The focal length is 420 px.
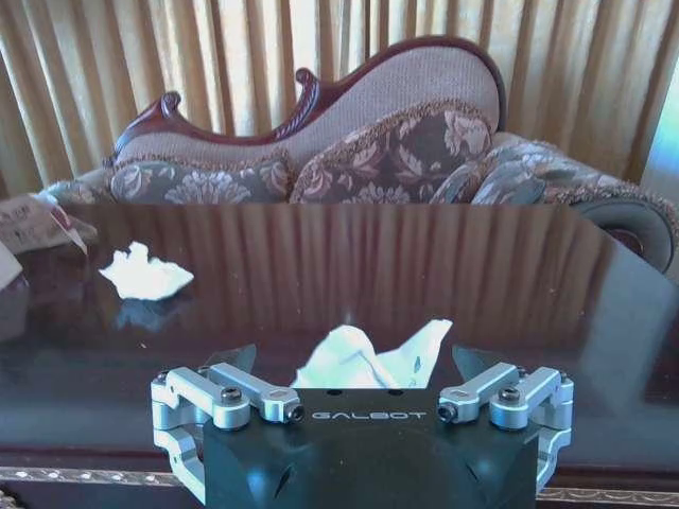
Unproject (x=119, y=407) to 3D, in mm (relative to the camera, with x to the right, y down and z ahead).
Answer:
(-146, 102, 278)

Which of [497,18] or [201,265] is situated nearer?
[201,265]

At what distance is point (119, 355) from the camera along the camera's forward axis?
0.33 meters

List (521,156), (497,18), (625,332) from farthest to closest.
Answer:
(497,18) > (521,156) > (625,332)

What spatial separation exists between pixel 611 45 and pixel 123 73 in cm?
252.7

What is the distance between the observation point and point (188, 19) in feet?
6.79

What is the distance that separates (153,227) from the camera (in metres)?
0.56

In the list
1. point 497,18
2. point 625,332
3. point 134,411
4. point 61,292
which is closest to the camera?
point 134,411

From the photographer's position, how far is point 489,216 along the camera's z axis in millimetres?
582

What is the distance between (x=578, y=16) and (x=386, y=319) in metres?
2.36

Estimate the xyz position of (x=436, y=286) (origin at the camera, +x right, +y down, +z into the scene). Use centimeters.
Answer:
(10.1, 2.9, 41.6)

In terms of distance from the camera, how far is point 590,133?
2251 mm

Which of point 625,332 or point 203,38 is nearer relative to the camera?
point 625,332

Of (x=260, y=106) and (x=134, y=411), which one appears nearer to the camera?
(x=134, y=411)

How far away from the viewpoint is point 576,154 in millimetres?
2276

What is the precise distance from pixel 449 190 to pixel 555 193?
30.0 cm

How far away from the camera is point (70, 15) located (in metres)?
2.08

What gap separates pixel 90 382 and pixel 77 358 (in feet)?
0.12

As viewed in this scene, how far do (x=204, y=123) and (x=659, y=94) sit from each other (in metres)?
2.38

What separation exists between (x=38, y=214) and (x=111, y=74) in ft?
7.01

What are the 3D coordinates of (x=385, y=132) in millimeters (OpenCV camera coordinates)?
(181, -449, 1483)

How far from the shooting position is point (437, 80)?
5.212ft

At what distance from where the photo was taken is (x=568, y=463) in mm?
242
